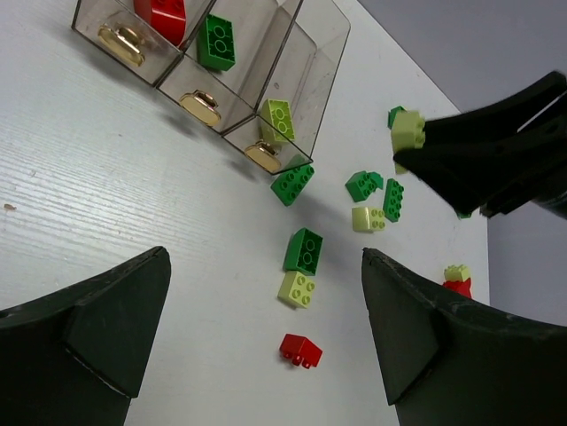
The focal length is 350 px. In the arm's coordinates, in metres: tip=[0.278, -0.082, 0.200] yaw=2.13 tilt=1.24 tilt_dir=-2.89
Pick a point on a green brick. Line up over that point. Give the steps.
Green brick: at (215, 40)
Spot straight below the gripper: (121, 276)
Offset right in the image ≈ 0.059 m
Offset up in the image ≈ 0.243 m
Image right, in the arm's axes = (cos(yaw), sin(yaw)) = (cos(2.13), sin(2.13)) = (-0.531, 0.848)
Image up, in the arm's axes = (-sin(yaw), cos(yaw)) = (-0.848, -0.531)
Move = offset right * image right + offset up * image up = 0.059 * (-0.531, 0.848) + 0.243 * (-0.848, -0.531) = (-0.237, -0.079) m
New position = tip + move = (0.278, -0.082) + (-0.237, -0.079) = (0.041, -0.161) m
Length of the move = sqrt((-0.237)^2 + (-0.079)^2) = 0.250 m
Lined up before moving (within 0.02 m)? 0.250 >= 0.02, so no
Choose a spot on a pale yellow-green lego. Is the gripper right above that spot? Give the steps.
Pale yellow-green lego: at (296, 290)
Spot straight below the gripper: (121, 276)
Offset right in the image ≈ 0.177 m
Offset up in the image ≈ -0.008 m
Image right, in the arm's axes = (cos(yaw), sin(yaw)) = (cos(2.13), sin(2.13)) = (-0.531, 0.848)
Image up, in the arm's axes = (-sin(yaw), cos(yaw)) = (-0.848, -0.531)
Move = offset right * image right + offset up * image up = 0.177 * (-0.531, 0.848) + (-0.008) * (-0.848, -0.531) = (-0.087, 0.154) m
New position = tip + move = (0.278, -0.082) + (-0.087, 0.154) = (0.191, 0.072) m
Length of the move = sqrt((-0.087)^2 + 0.154^2) = 0.177 m
Lined up (within 0.02 m)? 0.177 >= 0.02, so no
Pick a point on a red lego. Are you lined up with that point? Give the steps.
Red lego: at (296, 348)
Spot straight below the gripper: (121, 276)
Offset right in the image ≈ 0.175 m
Offset up in the image ≈ -0.067 m
Image right, in the arm's axes = (cos(yaw), sin(yaw)) = (cos(2.13), sin(2.13)) = (-0.531, 0.848)
Image up, in the arm's axes = (-sin(yaw), cos(yaw)) = (-0.848, -0.531)
Move = offset right * image right + offset up * image up = 0.175 * (-0.531, 0.848) + (-0.067) * (-0.848, -0.531) = (-0.036, 0.184) m
New position = tip + move = (0.278, -0.082) + (-0.036, 0.184) = (0.242, 0.102) m
Length of the move = sqrt((-0.036)^2 + 0.184^2) = 0.187 m
Lined up (within 0.02 m)? 0.187 >= 0.02, so no
